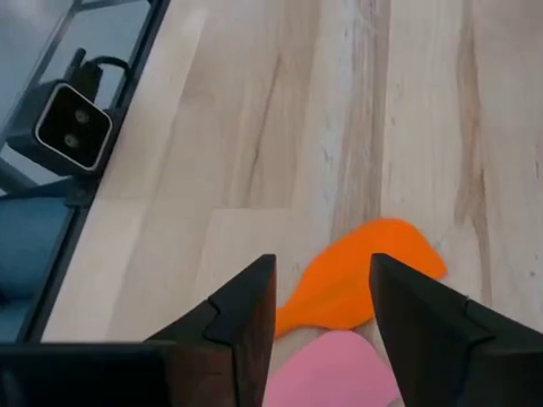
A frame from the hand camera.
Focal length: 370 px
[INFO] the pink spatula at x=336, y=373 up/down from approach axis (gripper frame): Down: 66 millimeters
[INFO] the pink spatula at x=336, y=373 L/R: Right
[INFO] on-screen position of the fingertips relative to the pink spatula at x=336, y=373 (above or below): Above
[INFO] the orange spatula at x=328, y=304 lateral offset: Right: 8 millimeters
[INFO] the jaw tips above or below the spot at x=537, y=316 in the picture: Above
